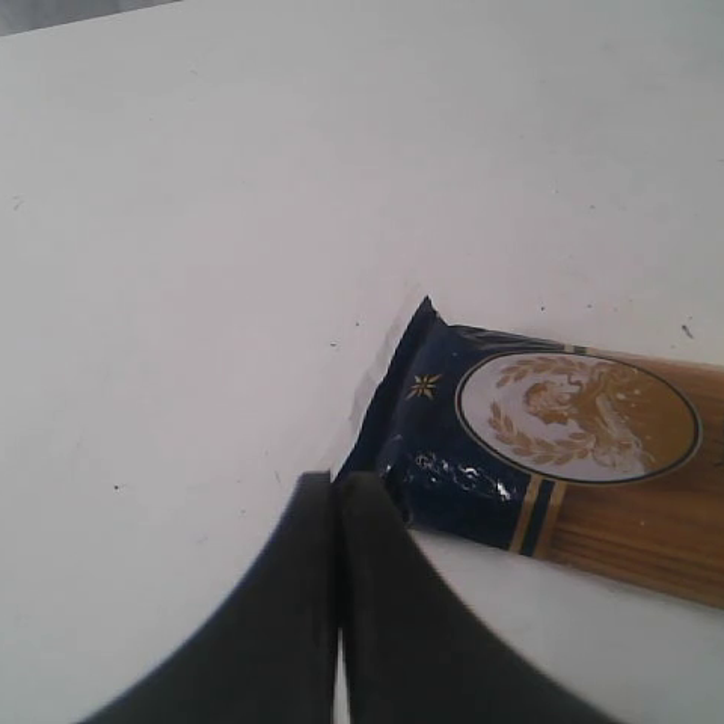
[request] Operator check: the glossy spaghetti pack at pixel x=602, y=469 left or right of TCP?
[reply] right
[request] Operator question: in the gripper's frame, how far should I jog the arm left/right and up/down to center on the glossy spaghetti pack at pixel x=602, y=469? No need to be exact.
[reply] 80mm right, 45mm down
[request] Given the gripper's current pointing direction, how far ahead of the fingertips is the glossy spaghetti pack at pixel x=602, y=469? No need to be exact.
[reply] 92mm
